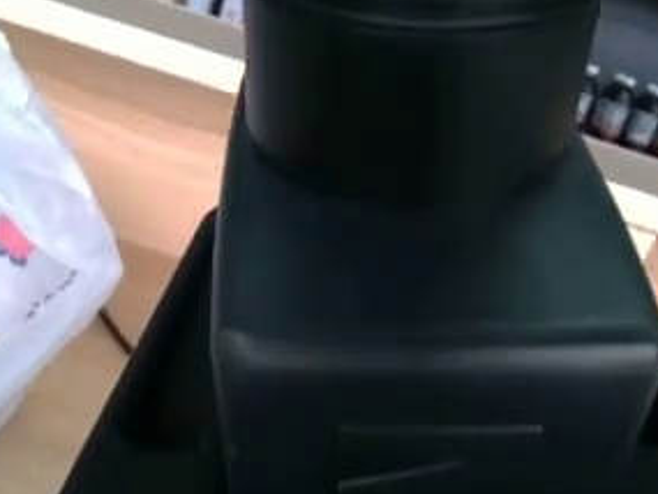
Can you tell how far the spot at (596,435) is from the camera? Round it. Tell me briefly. The depth is 6cm.
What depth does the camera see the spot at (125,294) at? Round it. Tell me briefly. 50cm or so.
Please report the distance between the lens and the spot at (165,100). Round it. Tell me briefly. It's 53cm away.
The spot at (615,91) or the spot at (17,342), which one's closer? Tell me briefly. The spot at (17,342), by the look of it.
